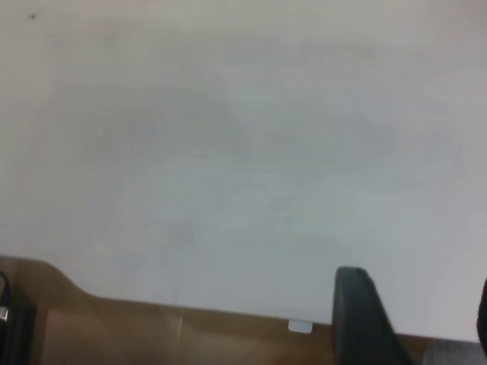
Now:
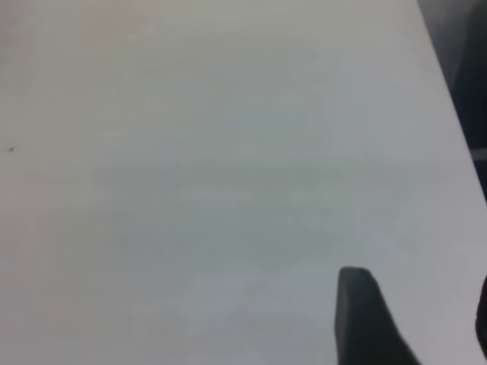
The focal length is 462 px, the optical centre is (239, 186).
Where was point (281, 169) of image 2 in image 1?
[330, 81]
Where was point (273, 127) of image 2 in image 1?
[327, 29]
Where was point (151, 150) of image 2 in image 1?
[188, 40]
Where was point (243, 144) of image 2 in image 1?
[291, 46]
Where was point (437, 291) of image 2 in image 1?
[476, 234]
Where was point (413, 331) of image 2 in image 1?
[442, 272]
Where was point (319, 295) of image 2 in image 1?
[350, 222]
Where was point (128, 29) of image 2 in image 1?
out of view
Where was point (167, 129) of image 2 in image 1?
[207, 17]
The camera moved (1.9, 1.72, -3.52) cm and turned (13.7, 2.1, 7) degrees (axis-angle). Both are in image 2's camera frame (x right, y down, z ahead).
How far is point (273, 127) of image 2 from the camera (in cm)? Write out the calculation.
In image 1: (327, 29)
Lens distortion: small
Without the rotation = (327, 29) rotated by (-13.7, -2.1, -7) degrees = (293, 137)
Parallax in x = 293 - 273 = 20 px
Pixels from centre = 293 - 239 = 54 px
Depth = (focal length · move right - pixels from centre · move ahead) / parallax = (462 · 1.9 - 54 · (-3.52)) / 20 = (877.8 - (-190.08)) / 20 = 1067.88 / 20 = 53.4 cm
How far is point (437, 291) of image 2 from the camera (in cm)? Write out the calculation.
In image 1: (476, 234)
Lens distortion: small
Without the rotation = (476, 234) rotated by (-13.7, -2.1, -7) degrees = (477, 318)
Parallax in x = 477 - 437 = 40 px
Pixels from centre = 477 - 239 = 238 px
Depth = (focal length · move right - pixels from centre · move ahead) / parallax = (462 · 1.9 - 238 · (-3.52)) / 40 = (877.8 - (-837.76)) / 40 = 1715.56 / 40 = 42.9 cm
